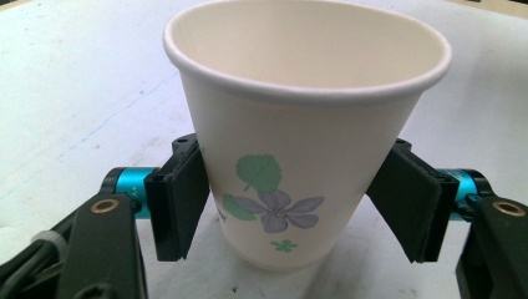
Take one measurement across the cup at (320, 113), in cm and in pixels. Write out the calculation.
Actual size ≈ 5.6 cm
Edge pixels: (202, 151), (442, 75)
Size in the image = √((442 - 202)² + (151 - 75)²) = 252 px
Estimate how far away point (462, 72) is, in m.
0.212
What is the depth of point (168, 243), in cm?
7.5
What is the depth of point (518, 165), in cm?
15.3
